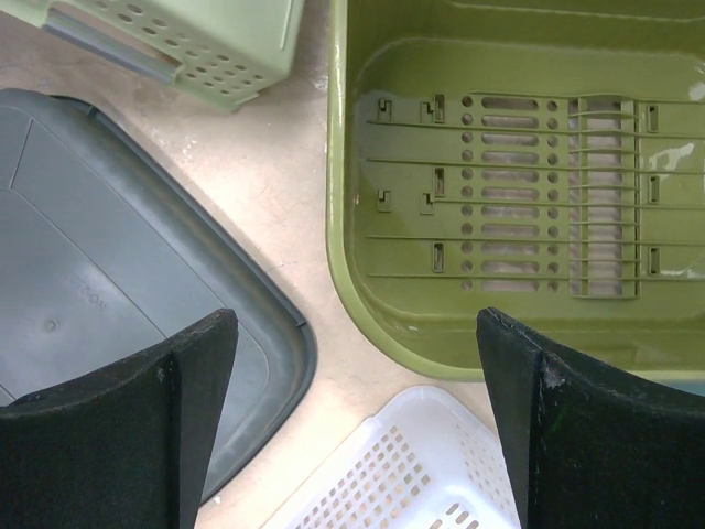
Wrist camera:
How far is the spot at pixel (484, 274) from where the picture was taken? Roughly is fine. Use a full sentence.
The distance between the camera and the spot at pixel (484, 274) comes out to 0.37 m.
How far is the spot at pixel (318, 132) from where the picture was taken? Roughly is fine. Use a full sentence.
The distance between the camera and the spot at pixel (318, 132) comes out to 0.38 m.
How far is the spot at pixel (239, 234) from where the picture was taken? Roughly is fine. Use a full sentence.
The distance between the camera and the spot at pixel (239, 234) comes out to 0.37 m.
